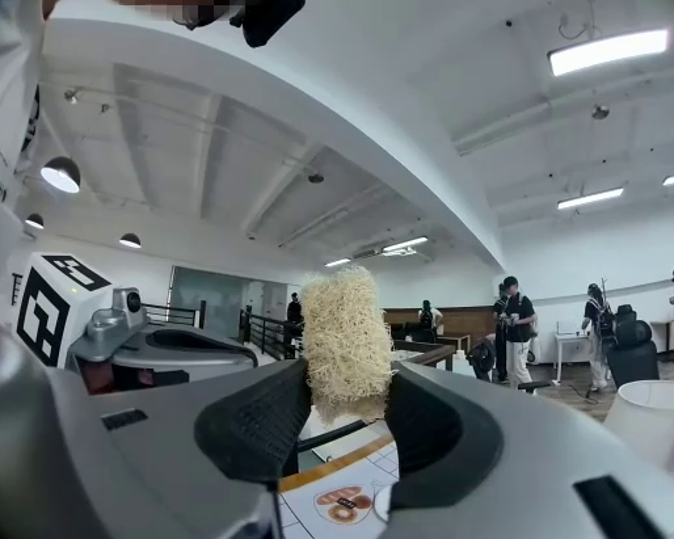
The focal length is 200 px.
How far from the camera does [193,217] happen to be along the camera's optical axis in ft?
17.287

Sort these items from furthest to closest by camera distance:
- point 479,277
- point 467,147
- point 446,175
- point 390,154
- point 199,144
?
point 479,277 → point 199,144 → point 467,147 → point 446,175 → point 390,154

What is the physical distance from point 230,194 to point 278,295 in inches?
143.86

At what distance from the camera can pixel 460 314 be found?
14.252 ft

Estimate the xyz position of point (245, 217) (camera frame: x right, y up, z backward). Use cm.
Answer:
(-255.3, 145.5, -523.8)

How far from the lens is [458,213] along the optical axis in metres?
1.647

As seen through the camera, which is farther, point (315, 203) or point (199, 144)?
point (315, 203)

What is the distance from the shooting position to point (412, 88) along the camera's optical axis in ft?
5.194

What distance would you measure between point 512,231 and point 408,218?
246.8 cm

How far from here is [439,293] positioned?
4822 mm

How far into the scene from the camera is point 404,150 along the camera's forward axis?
1.162 m

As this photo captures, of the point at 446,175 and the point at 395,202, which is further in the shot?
the point at 395,202

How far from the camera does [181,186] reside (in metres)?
3.809

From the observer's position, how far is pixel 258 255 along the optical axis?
634.6 centimetres

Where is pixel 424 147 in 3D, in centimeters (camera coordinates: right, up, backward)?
(71.7, 102.7, -141.4)

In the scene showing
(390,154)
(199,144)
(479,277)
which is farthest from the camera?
(479,277)

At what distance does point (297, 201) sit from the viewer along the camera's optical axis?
4207 millimetres

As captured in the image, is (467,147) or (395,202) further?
(395,202)

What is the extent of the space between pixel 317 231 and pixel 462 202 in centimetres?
378.8

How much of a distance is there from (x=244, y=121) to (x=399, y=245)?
3.812 metres

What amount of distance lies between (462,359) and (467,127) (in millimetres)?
2821

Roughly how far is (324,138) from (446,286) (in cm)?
487.3

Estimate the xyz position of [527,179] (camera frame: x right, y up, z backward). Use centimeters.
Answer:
(319.4, 154.5, -232.8)
